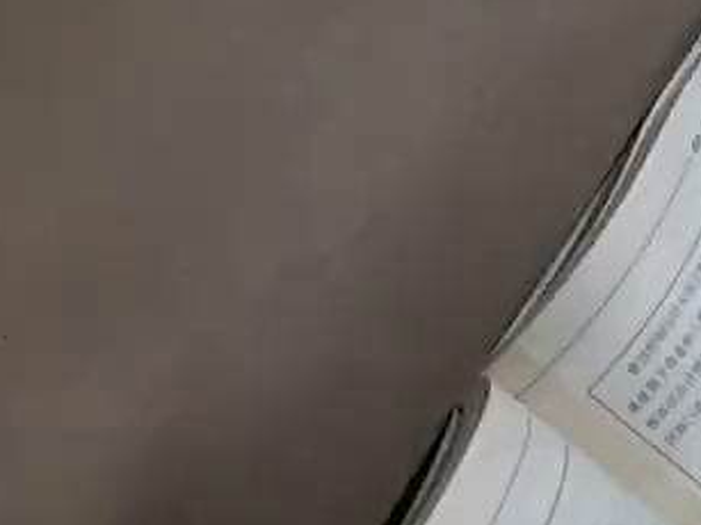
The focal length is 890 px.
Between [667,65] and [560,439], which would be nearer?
[560,439]

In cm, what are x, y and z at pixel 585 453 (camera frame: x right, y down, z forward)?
(5.9, 4.8, 21.4)

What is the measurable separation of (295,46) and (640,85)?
0.107 m

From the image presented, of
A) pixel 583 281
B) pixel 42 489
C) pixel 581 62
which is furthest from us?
pixel 581 62

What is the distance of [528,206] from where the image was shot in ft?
0.817

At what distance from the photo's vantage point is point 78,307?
210mm

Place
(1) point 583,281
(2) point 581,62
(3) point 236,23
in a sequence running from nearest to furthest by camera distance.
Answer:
(1) point 583,281 < (3) point 236,23 < (2) point 581,62

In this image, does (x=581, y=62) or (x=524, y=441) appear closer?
(x=524, y=441)

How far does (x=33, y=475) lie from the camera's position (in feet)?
0.644

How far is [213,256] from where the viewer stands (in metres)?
0.221

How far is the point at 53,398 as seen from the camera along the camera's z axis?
202 mm

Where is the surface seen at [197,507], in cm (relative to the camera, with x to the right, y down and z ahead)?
(-3.4, 5.5, 20.2)

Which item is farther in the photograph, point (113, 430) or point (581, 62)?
point (581, 62)

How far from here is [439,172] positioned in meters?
0.245

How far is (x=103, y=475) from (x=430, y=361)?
0.081 metres

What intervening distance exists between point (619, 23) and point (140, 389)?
18.2cm

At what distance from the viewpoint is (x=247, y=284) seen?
22.2 centimetres

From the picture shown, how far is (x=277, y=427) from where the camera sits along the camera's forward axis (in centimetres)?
21.2

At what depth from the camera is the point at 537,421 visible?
8.29 inches

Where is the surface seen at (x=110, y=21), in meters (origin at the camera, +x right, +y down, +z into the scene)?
(-0.056, -0.057, 0.234)

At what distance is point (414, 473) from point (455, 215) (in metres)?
0.071

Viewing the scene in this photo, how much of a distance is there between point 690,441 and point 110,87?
16.8 cm

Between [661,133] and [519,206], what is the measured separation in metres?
0.044
